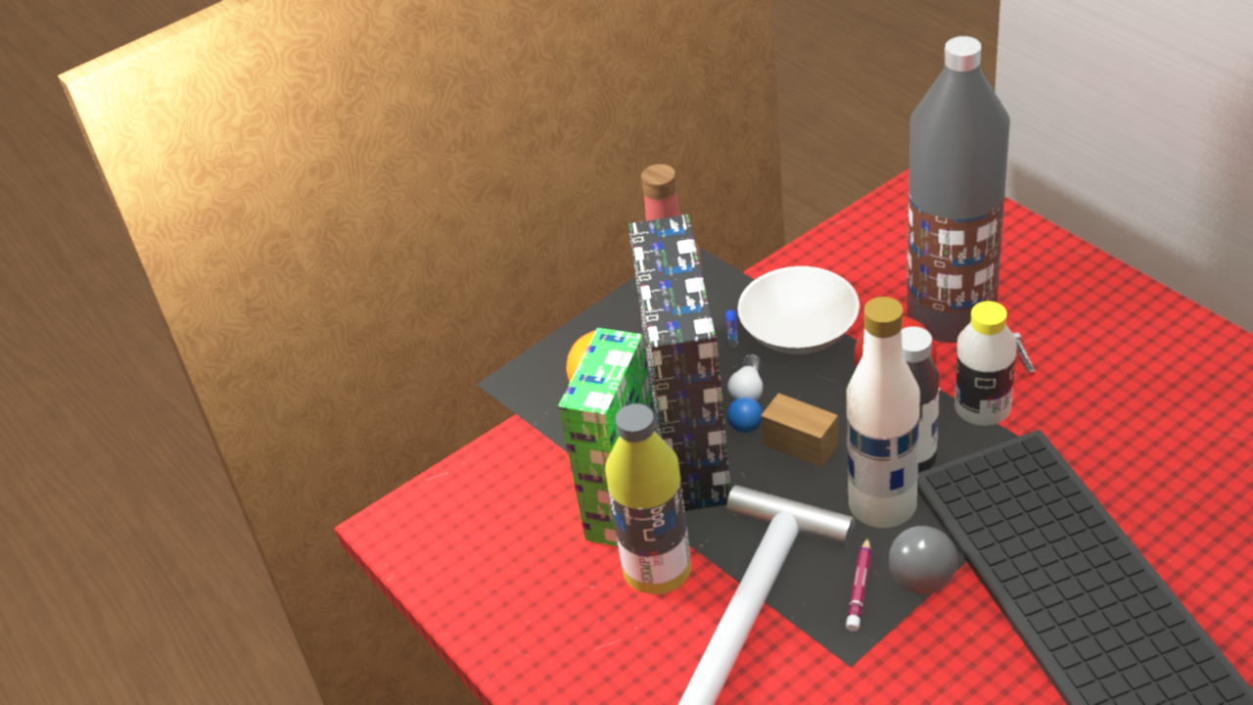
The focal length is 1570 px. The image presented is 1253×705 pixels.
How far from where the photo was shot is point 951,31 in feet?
11.282

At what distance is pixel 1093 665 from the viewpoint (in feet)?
4.042

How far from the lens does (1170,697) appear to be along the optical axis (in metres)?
1.204

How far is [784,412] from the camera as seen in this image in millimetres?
1437

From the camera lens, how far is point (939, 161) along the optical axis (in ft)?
4.569

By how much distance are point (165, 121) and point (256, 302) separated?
237mm

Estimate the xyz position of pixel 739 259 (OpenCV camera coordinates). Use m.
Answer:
(0.150, -0.123, 2.082)

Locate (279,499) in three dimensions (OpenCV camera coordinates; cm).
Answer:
(-39.1, 16.6, 176.8)

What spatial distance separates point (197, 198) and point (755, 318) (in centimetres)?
55.5

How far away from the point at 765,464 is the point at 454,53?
1.759 feet

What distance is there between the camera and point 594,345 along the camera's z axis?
1333 mm

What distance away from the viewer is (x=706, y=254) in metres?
1.673

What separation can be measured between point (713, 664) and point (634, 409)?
0.704 feet

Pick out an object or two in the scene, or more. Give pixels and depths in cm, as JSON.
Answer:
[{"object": "box", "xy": [682, 356], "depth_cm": 128.5}, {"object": "pencil", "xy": [858, 587], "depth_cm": 132.0}]

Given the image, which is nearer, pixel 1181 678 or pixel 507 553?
pixel 1181 678

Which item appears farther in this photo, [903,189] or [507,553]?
[903,189]

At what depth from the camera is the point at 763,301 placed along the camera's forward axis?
5.200 ft
